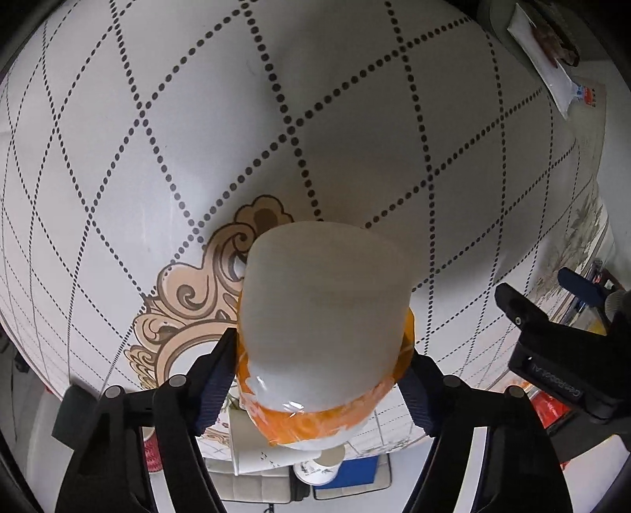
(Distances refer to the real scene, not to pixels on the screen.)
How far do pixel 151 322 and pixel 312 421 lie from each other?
14.5 cm

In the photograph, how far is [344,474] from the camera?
27.91 inches

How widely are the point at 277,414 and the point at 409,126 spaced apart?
14.5cm

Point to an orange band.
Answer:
(307, 424)

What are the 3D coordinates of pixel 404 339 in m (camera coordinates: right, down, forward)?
(0.038, 0.030, 0.094)

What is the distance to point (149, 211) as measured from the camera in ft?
0.359

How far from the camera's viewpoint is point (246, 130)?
0.095m

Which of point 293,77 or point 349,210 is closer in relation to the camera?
point 293,77

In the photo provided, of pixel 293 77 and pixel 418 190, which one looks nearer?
pixel 293 77

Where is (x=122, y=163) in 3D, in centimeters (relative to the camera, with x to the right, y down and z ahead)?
(-10.2, -5.6, 9.1)

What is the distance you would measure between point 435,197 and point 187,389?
151 millimetres

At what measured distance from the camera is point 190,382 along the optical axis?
7.5 cm

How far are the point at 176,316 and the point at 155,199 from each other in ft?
0.284

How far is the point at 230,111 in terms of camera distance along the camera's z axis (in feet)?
0.292

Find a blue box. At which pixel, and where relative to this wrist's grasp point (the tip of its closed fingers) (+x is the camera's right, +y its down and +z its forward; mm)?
[363, 474], offset (206, 820, 591)

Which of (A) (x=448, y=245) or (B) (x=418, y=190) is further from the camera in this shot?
(A) (x=448, y=245)

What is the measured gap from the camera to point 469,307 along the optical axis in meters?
0.182

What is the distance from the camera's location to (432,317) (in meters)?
0.181

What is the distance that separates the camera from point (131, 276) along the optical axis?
0.130 metres
